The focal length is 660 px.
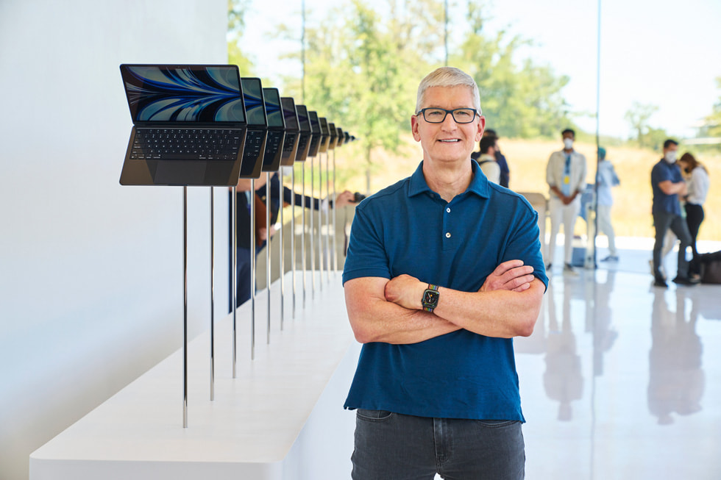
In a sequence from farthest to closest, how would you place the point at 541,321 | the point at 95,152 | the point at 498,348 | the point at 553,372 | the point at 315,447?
the point at 541,321 → the point at 553,372 → the point at 95,152 → the point at 315,447 → the point at 498,348

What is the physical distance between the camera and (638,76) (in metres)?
9.13

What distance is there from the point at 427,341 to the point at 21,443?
146cm

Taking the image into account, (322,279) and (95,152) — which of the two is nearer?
(95,152)

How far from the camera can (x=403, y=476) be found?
4.80ft

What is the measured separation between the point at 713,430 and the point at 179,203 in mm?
3021

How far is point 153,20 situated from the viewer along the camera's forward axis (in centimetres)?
320

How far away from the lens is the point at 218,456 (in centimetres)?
157

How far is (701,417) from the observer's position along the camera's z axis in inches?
138

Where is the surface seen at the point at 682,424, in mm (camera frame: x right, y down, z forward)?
(1664, 954, 3387)

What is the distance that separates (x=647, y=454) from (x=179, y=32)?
10.5 ft

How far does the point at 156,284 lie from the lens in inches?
128

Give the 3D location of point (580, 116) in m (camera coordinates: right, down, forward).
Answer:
(3.16, -1.77, 9.38)

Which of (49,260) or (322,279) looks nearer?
(49,260)

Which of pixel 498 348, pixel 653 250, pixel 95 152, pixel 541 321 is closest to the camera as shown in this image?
pixel 498 348

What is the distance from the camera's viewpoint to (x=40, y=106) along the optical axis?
85.1 inches

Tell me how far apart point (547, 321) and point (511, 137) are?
4.25 m

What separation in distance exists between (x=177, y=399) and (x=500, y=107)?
823 cm

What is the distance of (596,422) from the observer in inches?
134

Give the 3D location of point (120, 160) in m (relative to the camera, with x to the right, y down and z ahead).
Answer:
(-1.03, -0.34, 2.80)

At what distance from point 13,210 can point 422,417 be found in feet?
4.70

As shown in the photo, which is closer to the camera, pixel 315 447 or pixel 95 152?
pixel 315 447

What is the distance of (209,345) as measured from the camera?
8.90 feet
